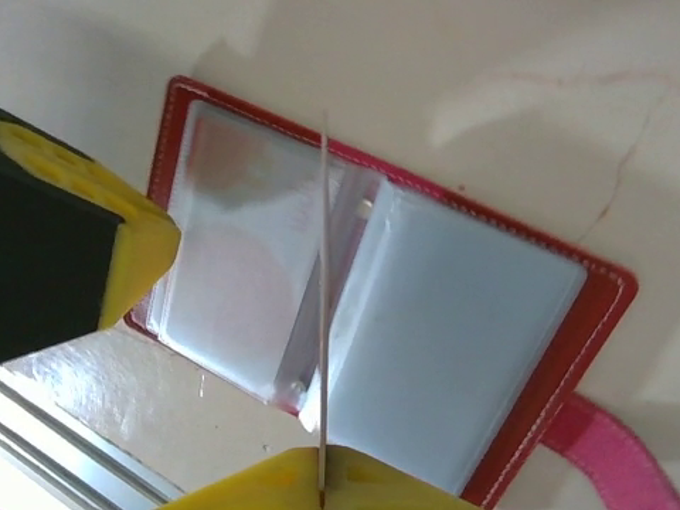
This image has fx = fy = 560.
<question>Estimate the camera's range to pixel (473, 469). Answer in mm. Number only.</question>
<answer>178</answer>
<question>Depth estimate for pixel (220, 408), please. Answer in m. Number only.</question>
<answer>0.228</answer>
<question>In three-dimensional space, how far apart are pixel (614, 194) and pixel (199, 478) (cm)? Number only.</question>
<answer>20.3</answer>
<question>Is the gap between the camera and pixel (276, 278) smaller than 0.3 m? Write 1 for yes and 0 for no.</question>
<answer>1</answer>
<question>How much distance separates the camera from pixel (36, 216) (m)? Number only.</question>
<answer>0.134</answer>
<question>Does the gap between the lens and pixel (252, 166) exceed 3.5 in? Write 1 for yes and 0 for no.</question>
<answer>1</answer>
